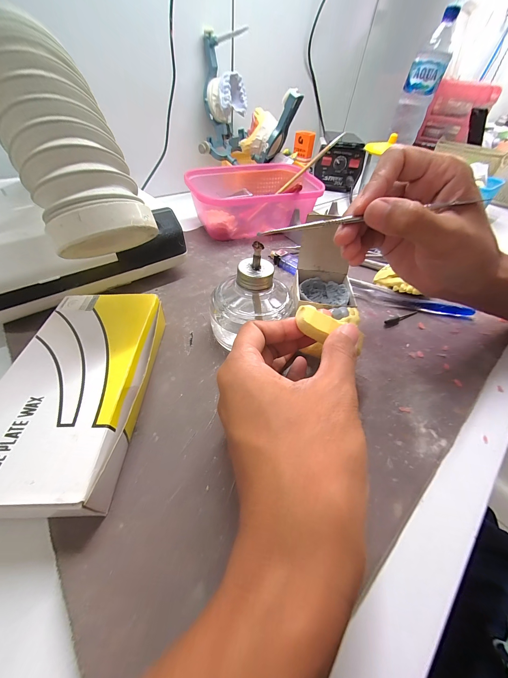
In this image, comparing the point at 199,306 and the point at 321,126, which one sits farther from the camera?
the point at 321,126

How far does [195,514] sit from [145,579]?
3.2 cm

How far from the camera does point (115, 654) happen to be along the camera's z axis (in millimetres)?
100

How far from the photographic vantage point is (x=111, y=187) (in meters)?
0.138

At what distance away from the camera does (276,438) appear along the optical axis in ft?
0.319

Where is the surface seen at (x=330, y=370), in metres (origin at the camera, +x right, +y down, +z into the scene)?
(0.039, 0.016, 0.122)

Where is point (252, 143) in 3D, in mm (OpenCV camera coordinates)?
(-2, -324, 399)

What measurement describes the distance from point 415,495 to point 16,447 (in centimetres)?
22.7

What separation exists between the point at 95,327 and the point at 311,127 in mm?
854

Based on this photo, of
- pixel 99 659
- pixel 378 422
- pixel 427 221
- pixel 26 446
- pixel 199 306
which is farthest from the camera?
pixel 199 306

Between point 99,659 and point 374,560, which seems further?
point 374,560

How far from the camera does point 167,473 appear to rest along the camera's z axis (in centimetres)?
14.7

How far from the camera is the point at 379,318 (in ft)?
0.855

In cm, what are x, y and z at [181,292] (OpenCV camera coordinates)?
(-8.1, -5.2, 26.8)

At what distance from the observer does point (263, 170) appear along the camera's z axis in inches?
15.63

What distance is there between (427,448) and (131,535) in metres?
0.194

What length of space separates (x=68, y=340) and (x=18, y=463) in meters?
0.083

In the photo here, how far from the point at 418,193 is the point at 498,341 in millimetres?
191

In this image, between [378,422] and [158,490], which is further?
[378,422]

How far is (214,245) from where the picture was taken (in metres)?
0.348

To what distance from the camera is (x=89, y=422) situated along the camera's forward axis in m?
0.133

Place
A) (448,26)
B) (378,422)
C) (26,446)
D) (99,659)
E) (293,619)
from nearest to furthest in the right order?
(293,619)
(99,659)
(26,446)
(378,422)
(448,26)

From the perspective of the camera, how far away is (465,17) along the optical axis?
2.344 ft
